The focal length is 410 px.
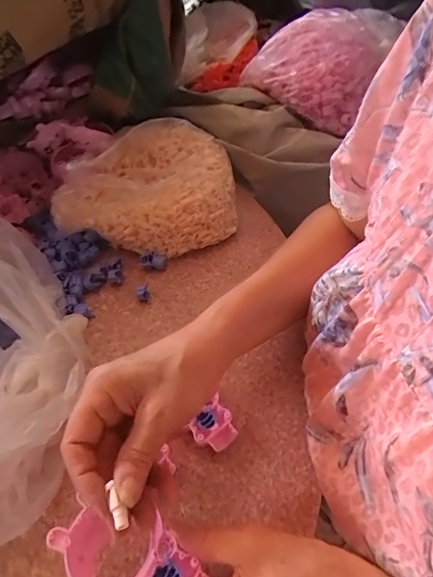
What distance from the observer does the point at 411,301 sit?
214 millimetres

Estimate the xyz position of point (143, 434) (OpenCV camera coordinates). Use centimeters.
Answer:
(-4.4, 8.8, 24.5)

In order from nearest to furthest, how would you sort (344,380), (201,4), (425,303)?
(425,303)
(344,380)
(201,4)

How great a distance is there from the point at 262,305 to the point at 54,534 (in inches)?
8.22

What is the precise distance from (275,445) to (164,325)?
166mm

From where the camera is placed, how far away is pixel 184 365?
0.257 metres

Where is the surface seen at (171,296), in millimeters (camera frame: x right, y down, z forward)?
(-51, 9, 464)

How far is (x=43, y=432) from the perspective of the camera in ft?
0.945

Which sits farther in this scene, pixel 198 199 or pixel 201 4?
pixel 201 4

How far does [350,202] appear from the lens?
1.087ft

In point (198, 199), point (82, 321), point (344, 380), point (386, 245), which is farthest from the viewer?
point (198, 199)

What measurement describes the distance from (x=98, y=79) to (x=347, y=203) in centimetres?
47.1

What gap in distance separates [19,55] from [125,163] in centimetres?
17.3

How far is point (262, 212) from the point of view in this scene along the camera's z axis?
22.18 inches

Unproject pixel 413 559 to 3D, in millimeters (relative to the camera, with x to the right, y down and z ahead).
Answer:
(109, 151, 227)

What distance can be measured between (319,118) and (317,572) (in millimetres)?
561

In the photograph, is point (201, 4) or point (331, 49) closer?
point (331, 49)

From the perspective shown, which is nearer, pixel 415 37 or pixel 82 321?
pixel 415 37

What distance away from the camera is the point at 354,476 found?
28.5cm

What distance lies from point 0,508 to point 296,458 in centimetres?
22.7

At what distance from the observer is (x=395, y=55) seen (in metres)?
0.250

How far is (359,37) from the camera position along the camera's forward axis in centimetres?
60.8

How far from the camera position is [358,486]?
279mm
